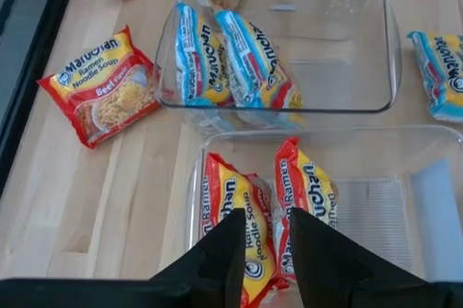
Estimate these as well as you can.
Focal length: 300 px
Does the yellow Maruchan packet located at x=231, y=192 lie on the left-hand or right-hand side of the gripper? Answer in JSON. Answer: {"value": "left"}
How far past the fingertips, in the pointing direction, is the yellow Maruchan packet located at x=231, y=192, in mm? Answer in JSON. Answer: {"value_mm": 151}
